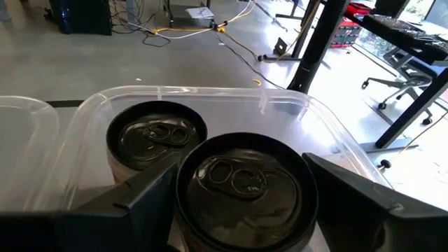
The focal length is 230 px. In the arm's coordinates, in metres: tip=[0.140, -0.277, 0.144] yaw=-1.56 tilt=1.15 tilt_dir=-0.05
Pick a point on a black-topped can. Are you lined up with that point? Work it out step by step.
Black-topped can: pixel (246, 191)
Where the gripper would land, going straight down: (244, 165)
Error right in the picture ≈ -0.002 m
Error up in the picture ≈ -0.019 m
Picture right, in the arm's axes = (cos(yaw), sin(yaw)) = (cos(-1.56), sin(-1.56)) = (0.011, -1.000)
Picture up, in the arm's axes = (-sin(yaw), cos(yaw)) = (1.000, 0.011)
Move = error right · picture right + error up · picture up = -0.002 · (0.011, -1.000) + (-0.019) · (1.000, 0.011) = (-0.019, 0.002) m
New position = tip + move = (0.140, -0.277) + (-0.019, 0.002) = (0.121, -0.275) m
Distance to move = √((-0.019)² + 0.002²) = 0.019 m
Lined up (within 0.02 m)? 0.019 < 0.02, so yes
